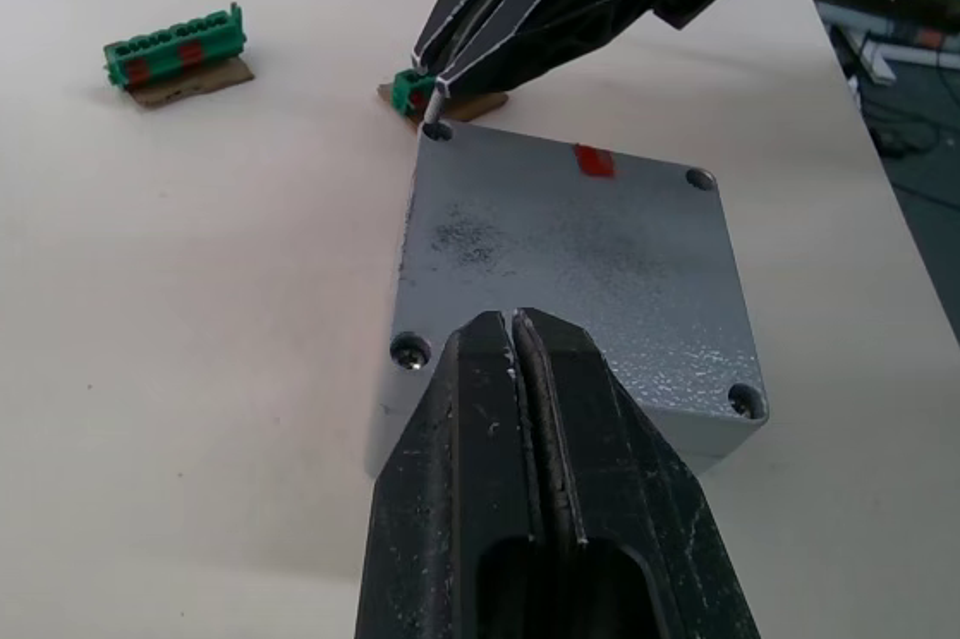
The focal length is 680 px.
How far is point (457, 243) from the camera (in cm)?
14.0
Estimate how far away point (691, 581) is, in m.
0.06
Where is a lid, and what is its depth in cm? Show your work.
Location: (574, 280)
Endpoints: (397, 275), (747, 313)
Apparent size = sqrt((747 - 397)^2 + (313 - 275)^2) = 352 px
Real size ≈ 7.6 cm
Depth = focal length * real size / apparent size = 680 * 7.6 / 352 = 14.7 cm
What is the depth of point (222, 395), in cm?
15.8
